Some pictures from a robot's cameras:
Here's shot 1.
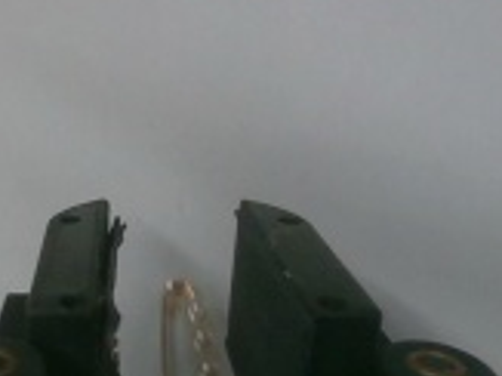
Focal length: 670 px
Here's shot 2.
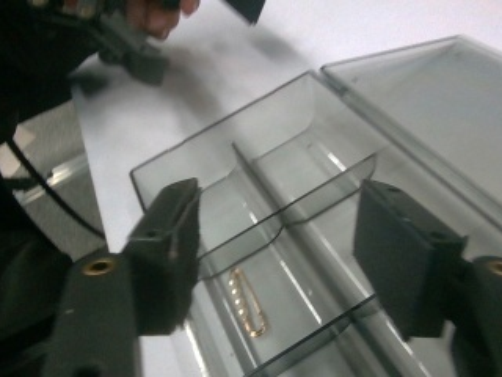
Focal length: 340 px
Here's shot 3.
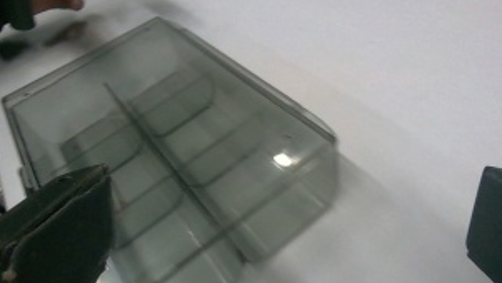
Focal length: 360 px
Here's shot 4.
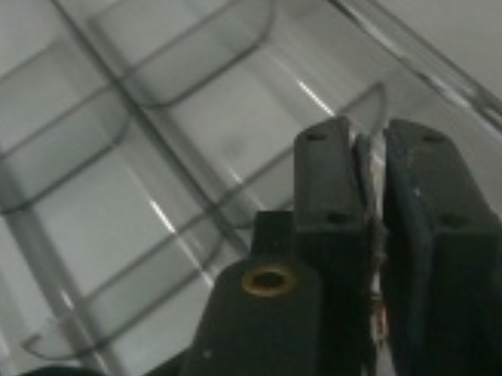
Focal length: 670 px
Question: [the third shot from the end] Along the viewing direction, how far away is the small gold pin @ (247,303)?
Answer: 17.7 cm from the camera.

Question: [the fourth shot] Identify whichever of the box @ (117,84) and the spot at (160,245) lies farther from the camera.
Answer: The box @ (117,84) sits farther back.

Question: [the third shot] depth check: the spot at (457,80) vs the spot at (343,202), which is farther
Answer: The spot at (457,80) is farther.

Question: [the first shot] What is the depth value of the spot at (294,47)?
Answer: I'd estimate 16.3 cm.

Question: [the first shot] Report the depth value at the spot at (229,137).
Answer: The depth is 15.0 cm.

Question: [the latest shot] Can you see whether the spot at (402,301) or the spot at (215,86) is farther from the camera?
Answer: It's the spot at (215,86).

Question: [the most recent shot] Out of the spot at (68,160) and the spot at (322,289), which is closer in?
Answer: The spot at (322,289) is in front.

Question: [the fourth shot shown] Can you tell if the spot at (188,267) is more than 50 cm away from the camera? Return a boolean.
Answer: False

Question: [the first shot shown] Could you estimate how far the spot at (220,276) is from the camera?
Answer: Approximately 13.4 cm.

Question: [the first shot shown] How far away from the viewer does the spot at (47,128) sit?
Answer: 15.2 cm or so.

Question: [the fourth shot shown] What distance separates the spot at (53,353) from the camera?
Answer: 18.4 cm from the camera.

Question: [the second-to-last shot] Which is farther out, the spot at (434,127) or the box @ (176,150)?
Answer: The box @ (176,150) is further away.

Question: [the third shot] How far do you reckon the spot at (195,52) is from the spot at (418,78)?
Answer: Around 14.6 cm, point to point.

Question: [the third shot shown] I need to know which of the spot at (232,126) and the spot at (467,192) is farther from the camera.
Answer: The more distant is the spot at (232,126).

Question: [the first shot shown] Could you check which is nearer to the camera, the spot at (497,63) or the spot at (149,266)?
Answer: That's the spot at (149,266).

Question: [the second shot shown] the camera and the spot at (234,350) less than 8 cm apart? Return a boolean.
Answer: False

